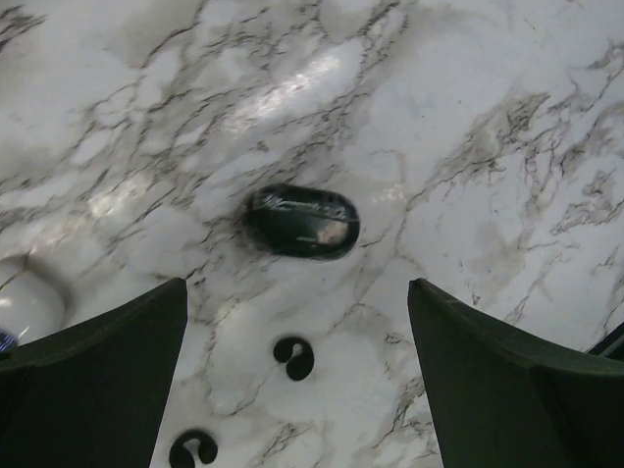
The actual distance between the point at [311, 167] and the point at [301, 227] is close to 43 millimetres.
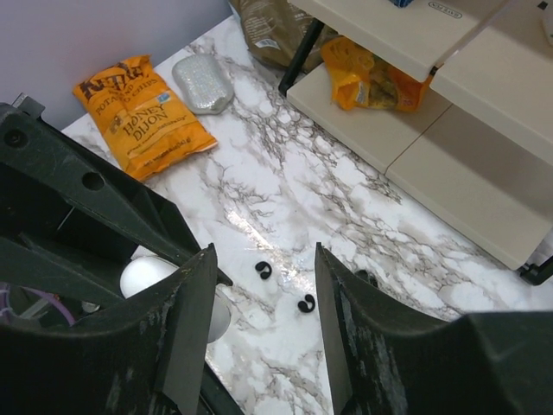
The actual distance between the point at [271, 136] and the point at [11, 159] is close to 495 millimetres.
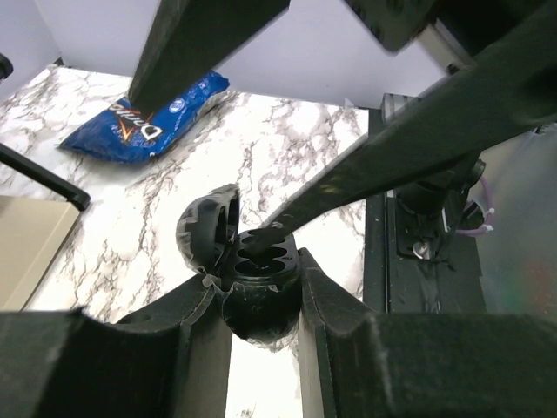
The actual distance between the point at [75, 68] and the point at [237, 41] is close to 890 millimetres.
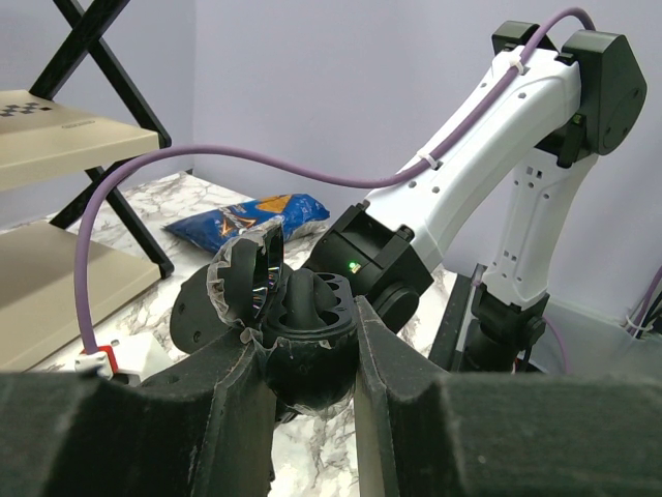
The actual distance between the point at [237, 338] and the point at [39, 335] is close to 480 millimetres.
